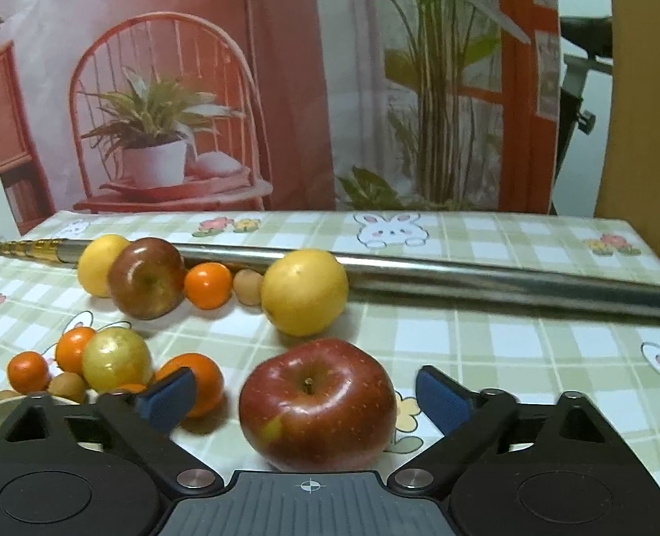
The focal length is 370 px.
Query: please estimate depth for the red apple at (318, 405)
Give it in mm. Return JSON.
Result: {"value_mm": 132}
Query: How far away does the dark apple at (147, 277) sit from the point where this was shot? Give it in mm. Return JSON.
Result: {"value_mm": 249}
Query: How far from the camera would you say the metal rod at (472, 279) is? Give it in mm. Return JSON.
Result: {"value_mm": 250}
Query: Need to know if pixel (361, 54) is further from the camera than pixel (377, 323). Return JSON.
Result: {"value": true}
